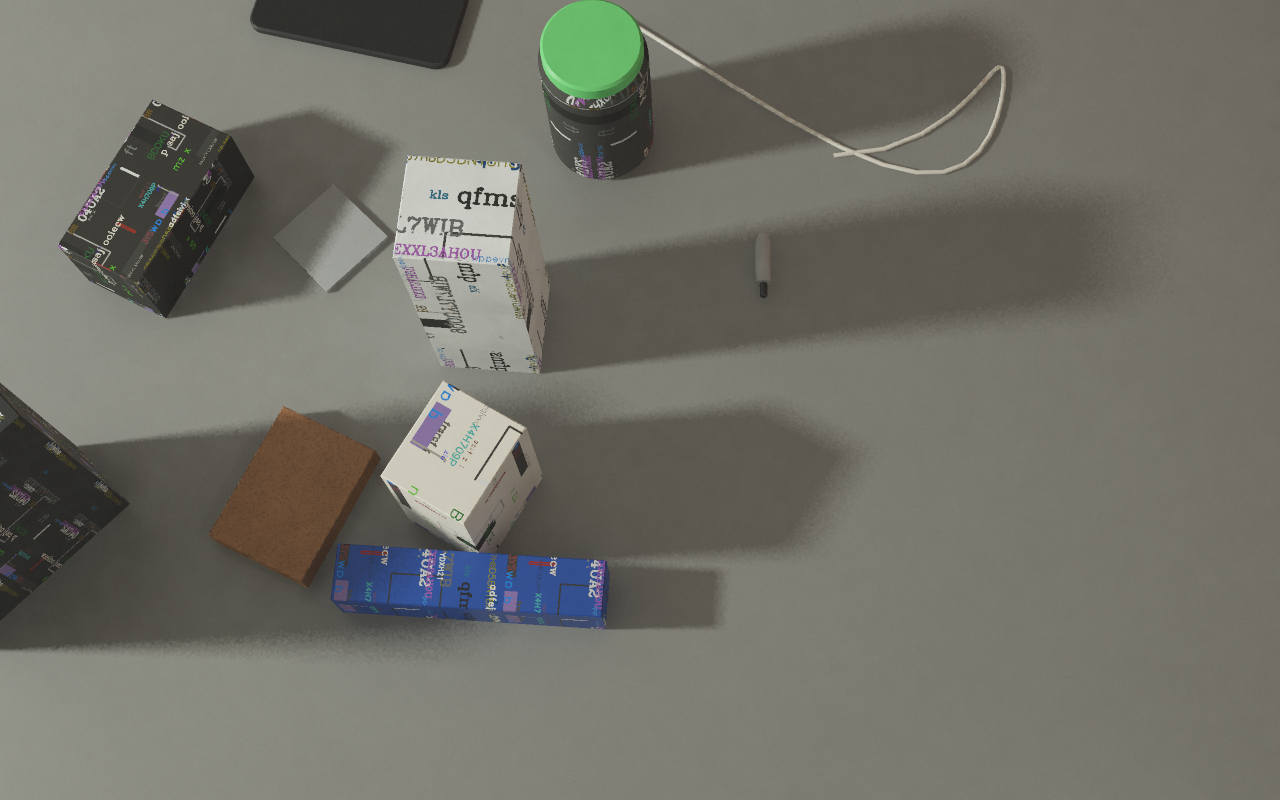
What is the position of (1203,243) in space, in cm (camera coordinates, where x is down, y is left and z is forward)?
(-11.4, -41.1, 129.3)

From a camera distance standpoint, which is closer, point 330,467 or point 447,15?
point 330,467

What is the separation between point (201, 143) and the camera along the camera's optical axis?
4.173ft

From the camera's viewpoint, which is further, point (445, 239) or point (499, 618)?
point (499, 618)

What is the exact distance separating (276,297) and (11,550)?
26.5 centimetres

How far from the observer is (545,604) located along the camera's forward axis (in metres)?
1.184

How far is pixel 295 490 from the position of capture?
1238 mm

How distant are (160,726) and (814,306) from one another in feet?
1.793

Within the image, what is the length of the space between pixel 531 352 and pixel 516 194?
0.550ft

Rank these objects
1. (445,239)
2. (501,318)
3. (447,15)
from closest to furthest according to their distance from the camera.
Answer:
1. (445,239)
2. (501,318)
3. (447,15)

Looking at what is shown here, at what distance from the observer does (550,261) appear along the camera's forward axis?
51.52 inches

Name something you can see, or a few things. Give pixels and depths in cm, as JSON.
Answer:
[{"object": "jar", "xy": [597, 88], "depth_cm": 119.5}]

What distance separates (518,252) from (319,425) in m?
0.227

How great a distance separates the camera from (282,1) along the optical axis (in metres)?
1.375

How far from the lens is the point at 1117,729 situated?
3.900ft

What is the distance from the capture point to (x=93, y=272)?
4.196 feet

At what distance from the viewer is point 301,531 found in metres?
1.229

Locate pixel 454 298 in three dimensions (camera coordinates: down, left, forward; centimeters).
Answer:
(-6.6, 12.0, 114.9)
